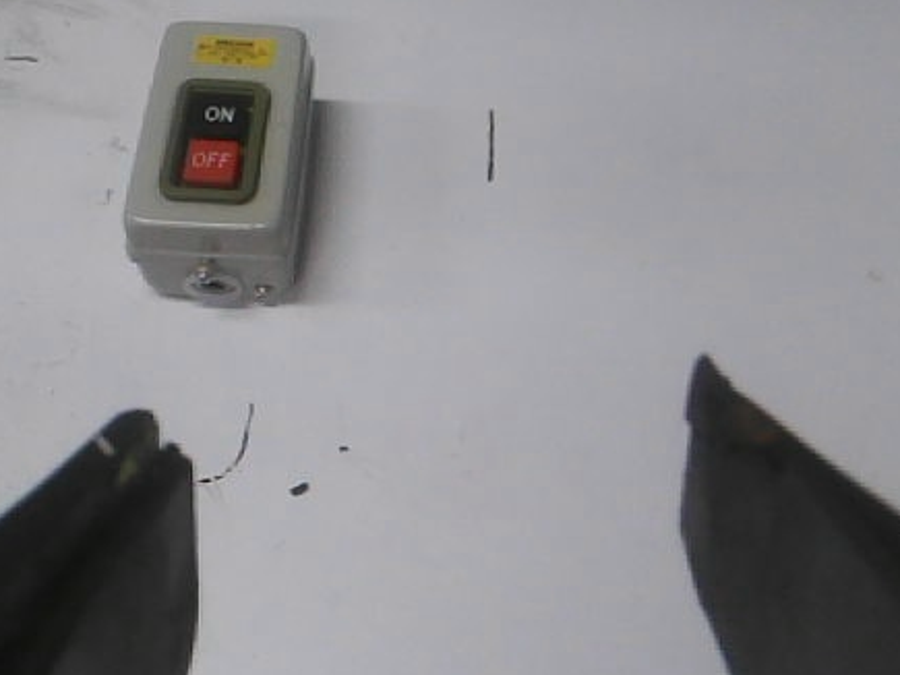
### fingertips—the grey switch box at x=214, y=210 distance?
24.1 cm.

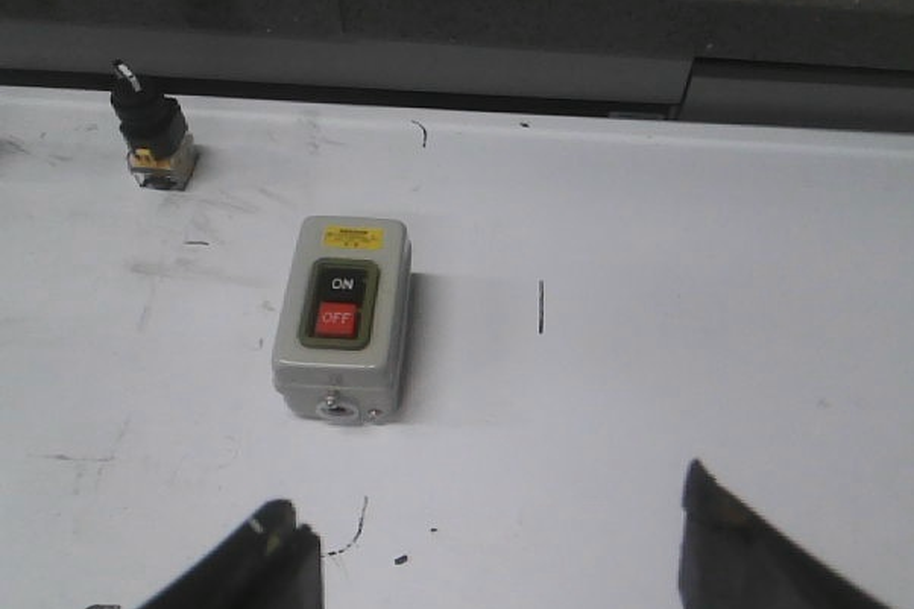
### fingertips—the grey switch box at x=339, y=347 distance?
23.9 cm.

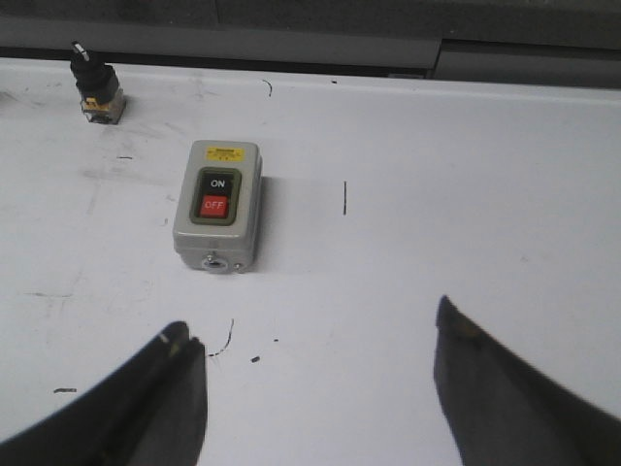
### fingertips—the grey switch box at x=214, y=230 distance?
24.0 cm.

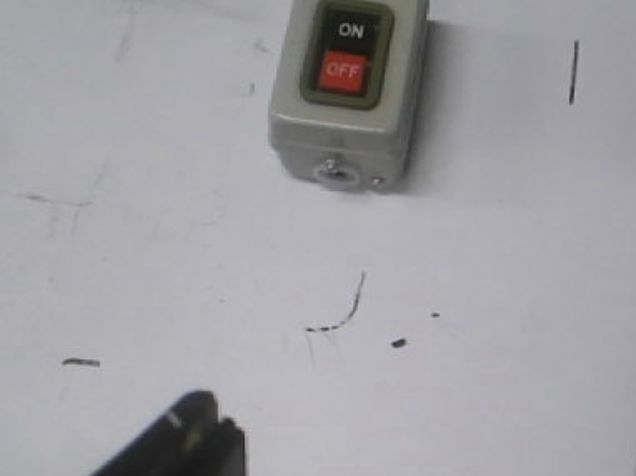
### fingertips—the grey switch box at x=350, y=65 distance?
24.6 cm.

